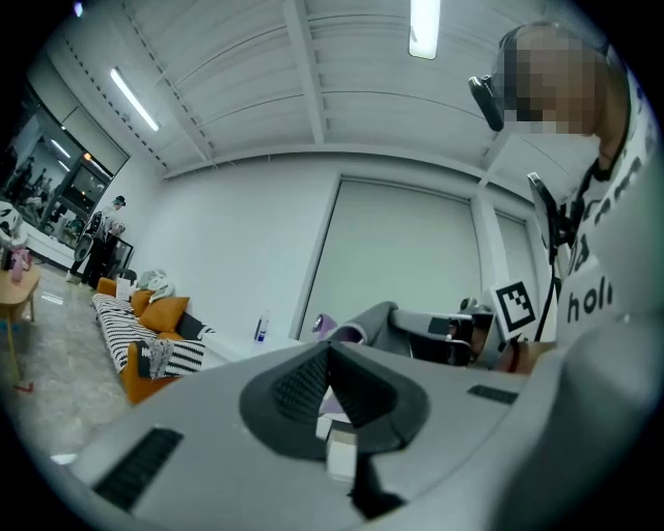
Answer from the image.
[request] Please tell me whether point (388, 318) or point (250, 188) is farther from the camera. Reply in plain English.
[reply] It's point (250, 188).
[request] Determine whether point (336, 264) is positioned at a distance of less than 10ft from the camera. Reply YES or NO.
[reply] YES
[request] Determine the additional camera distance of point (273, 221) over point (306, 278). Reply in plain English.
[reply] Close to 0.7ft.
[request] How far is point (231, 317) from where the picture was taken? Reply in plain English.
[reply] 3.6ft, roughly.
